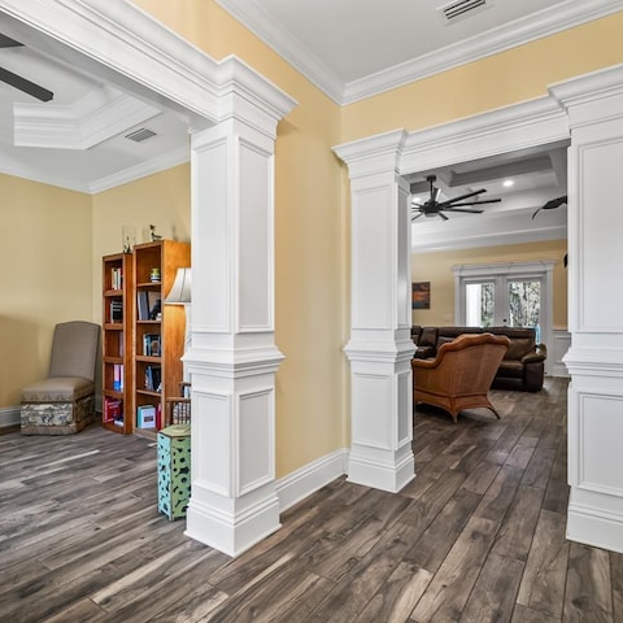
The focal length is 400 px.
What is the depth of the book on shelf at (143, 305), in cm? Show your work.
Edge pixels: (142, 290), (143, 320)
True size: about 31.0 cm
Size in pixels = sqrt((143 - 142)^2 + (320 - 290)^2) = 30 px
Depth = focal length * true size / size in pixels = 400 * 31.0 / 30 = 413.3 cm
